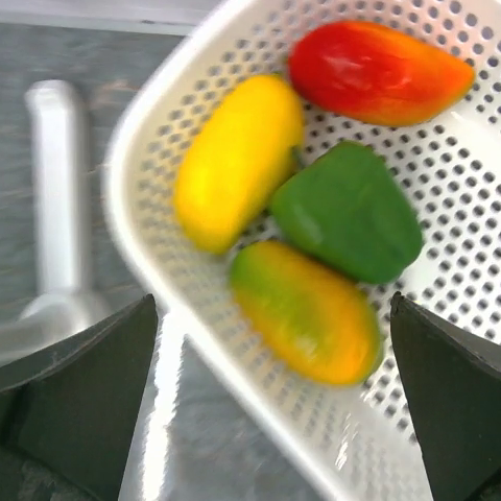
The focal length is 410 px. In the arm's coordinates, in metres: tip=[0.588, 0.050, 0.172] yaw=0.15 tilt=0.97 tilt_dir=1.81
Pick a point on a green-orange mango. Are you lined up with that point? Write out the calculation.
Green-orange mango: at (306, 312)
Spot straight below the gripper: (292, 302)
Gap right in the picture ≈ 0.008 m
Gap up in the picture ≈ -0.005 m
Picture right, in the arm's axes = (cos(yaw), sin(yaw)) = (cos(0.15), sin(0.15)) = (0.989, 0.149)
Picture up, in the arm's axes = (-sin(yaw), cos(yaw)) = (-0.149, 0.989)
Move = gap right * picture right + gap up * picture up = 0.008 * (0.989, 0.149) + (-0.005) * (-0.149, 0.989) = (0.009, -0.004) m
Target = tip + move = (0.588, 0.050) + (0.009, -0.004) = (0.597, 0.046) m
Distance to move = sqrt(0.009^2 + (-0.004)^2) = 0.010 m
Lined up (within 0.02 m)? 0.010 < 0.02, so yes
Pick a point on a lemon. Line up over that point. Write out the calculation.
Lemon: at (238, 157)
Spot straight below the gripper: (292, 302)
Gap right in the picture ≈ -0.032 m
Gap up in the picture ≈ 0.089 m
Picture right, in the arm's axes = (cos(yaw), sin(yaw)) = (cos(0.15), sin(0.15)) = (0.989, 0.149)
Picture up, in the arm's axes = (-sin(yaw), cos(yaw)) = (-0.149, 0.989)
Move = gap right * picture right + gap up * picture up = -0.032 * (0.989, 0.149) + 0.089 * (-0.149, 0.989) = (-0.045, 0.083) m
Target = tip + move = (0.588, 0.050) + (-0.045, 0.083) = (0.543, 0.133) m
Distance to move = sqrt((-0.045)^2 + 0.083^2) = 0.094 m
Lined up before the move (within 0.02 m)? 0.094 >= 0.02, so no
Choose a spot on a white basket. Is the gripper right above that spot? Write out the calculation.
White basket: at (154, 136)
Spot straight below the gripper: (292, 302)
Gap right in the picture ≈ -0.080 m
Gap up in the picture ≈ 0.099 m
Picture right, in the arm's axes = (cos(yaw), sin(yaw)) = (cos(0.15), sin(0.15)) = (0.989, 0.149)
Picture up, in the arm's axes = (-sin(yaw), cos(yaw)) = (-0.149, 0.989)
Move = gap right * picture right + gap up * picture up = -0.080 * (0.989, 0.149) + 0.099 * (-0.149, 0.989) = (-0.094, 0.086) m
Target = tip + move = (0.588, 0.050) + (-0.094, 0.086) = (0.494, 0.136) m
Distance to move = sqrt((-0.094)^2 + 0.086^2) = 0.127 m
Lined up (within 0.02 m)? 0.127 >= 0.02, so no
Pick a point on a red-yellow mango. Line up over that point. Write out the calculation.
Red-yellow mango: at (379, 73)
Spot straight below the gripper: (292, 302)
Gap right in the picture ≈ 0.054 m
Gap up in the picture ≈ 0.136 m
Picture right, in the arm's axes = (cos(yaw), sin(yaw)) = (cos(0.15), sin(0.15)) = (0.989, 0.149)
Picture up, in the arm's axes = (-sin(yaw), cos(yaw)) = (-0.149, 0.989)
Move = gap right * picture right + gap up * picture up = 0.054 * (0.989, 0.149) + 0.136 * (-0.149, 0.989) = (0.033, 0.143) m
Target = tip + move = (0.588, 0.050) + (0.033, 0.143) = (0.621, 0.193) m
Distance to move = sqrt(0.033^2 + 0.143^2) = 0.147 m
Lined up before the move (within 0.02 m)? 0.147 >= 0.02, so no
